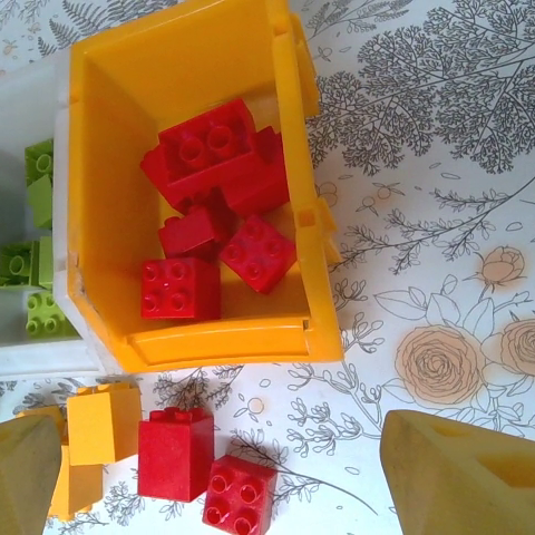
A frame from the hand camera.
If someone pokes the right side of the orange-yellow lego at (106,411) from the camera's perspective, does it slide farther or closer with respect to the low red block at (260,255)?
farther
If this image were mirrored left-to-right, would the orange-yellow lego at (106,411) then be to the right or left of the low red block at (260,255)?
right
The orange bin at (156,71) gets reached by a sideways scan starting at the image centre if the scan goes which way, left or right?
left
